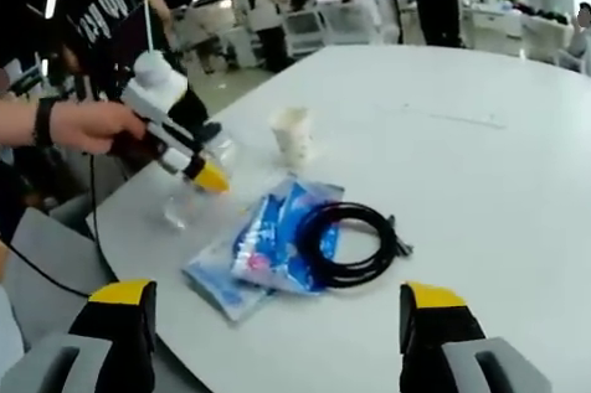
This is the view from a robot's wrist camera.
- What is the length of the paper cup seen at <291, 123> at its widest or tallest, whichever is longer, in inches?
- Measured end to end, the paper cup seen at <291, 123> is approximately 4.0 inches.
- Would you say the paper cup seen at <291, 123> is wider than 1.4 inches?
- Yes
